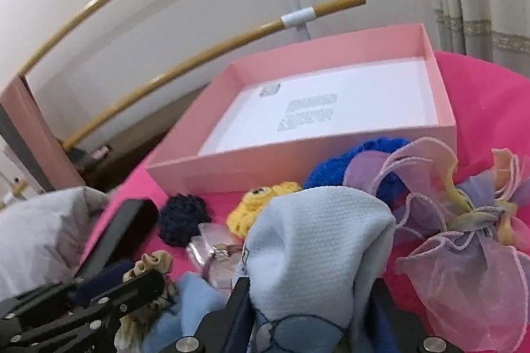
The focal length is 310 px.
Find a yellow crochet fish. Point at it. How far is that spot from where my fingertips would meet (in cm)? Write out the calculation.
Where the fingertips would meet: at (311, 294), depth ≈ 12.9 cm
Yellow crochet fish: at (244, 215), depth ≈ 21.0 cm
Ahead = object depth − fingertip depth = 21.0 − 12.9 = 8.1 cm
Right of the fingertips ≈ -4.6 cm
Down from the fingertips ≈ -3.3 cm
Total distance = √(ahead² + right² + down²) = √(8.1² + (-4.6)² + (-3.3)²) = 9.9 cm
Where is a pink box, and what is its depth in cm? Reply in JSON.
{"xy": [357, 64], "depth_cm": 37.8}
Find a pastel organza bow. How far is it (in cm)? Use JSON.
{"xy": [482, 292], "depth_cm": 11.9}
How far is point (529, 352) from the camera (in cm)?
11.7
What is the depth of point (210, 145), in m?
0.354
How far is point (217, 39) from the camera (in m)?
1.269
